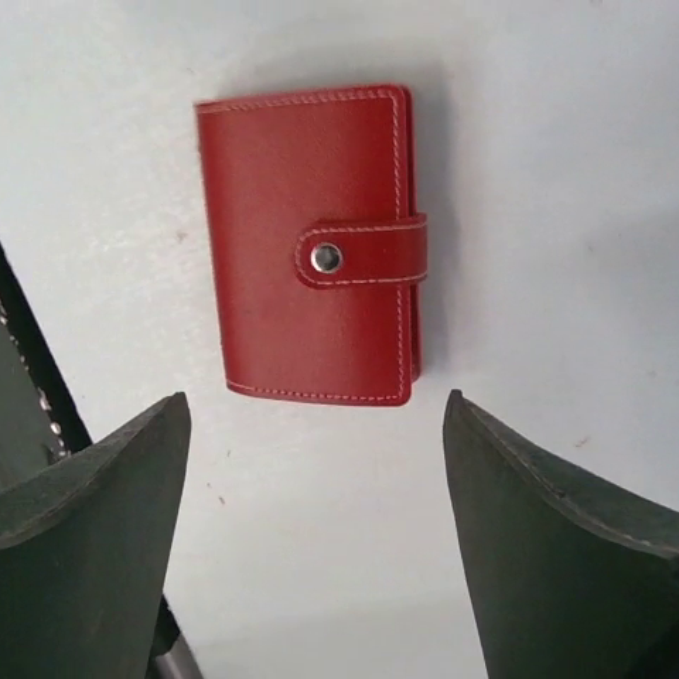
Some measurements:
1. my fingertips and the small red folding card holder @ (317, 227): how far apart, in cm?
7.1 cm
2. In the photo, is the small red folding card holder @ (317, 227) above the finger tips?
yes
